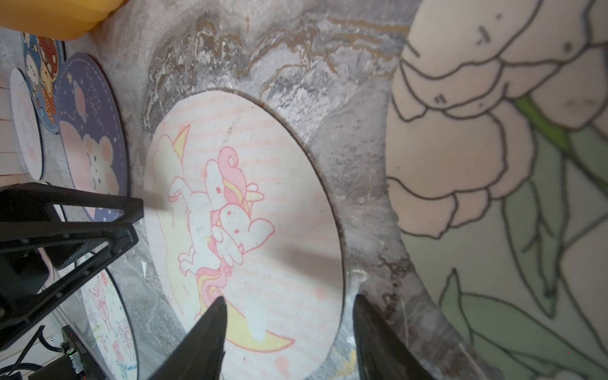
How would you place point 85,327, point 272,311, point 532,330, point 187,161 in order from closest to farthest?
point 532,330, point 272,311, point 187,161, point 85,327

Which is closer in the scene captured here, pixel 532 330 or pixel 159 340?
pixel 532 330

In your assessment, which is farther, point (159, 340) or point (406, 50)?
point (159, 340)

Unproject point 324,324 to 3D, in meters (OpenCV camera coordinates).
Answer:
(0.016, 0.066, 0.110)

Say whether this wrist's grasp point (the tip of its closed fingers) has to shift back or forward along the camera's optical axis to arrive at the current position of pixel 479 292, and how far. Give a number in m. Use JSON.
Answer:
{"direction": "back", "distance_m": 0.022}

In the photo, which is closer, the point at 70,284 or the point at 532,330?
the point at 532,330

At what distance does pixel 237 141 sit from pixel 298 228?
0.058 metres

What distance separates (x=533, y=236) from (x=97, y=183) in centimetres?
35.2

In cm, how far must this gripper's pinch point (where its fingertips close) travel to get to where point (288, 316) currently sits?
3.3

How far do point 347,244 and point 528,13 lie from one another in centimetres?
8.8

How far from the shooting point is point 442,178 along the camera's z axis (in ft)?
0.242

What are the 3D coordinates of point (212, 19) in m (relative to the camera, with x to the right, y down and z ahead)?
(-0.045, -0.088, 0.119)

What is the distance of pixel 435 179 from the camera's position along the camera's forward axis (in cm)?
7.5

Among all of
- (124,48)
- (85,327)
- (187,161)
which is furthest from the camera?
(85,327)

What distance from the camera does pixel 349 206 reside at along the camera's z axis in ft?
0.306

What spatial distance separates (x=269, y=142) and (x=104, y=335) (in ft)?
1.360

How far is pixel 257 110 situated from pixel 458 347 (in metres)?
0.127

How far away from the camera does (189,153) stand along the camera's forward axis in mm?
147

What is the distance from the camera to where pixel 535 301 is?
6.6 centimetres

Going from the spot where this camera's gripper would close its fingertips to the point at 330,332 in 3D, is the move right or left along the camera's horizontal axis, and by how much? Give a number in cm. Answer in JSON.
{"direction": "right", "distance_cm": 1.8}

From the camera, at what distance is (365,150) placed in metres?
0.087

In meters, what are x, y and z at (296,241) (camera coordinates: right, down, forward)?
(0.001, 0.026, 0.111)

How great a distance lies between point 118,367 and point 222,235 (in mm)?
342

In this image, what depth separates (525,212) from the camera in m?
0.064

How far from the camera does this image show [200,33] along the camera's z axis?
0.126 metres

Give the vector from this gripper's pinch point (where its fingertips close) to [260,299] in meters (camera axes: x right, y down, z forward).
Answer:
(-0.021, 0.014, 0.037)

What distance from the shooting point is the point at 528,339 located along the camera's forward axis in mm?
68
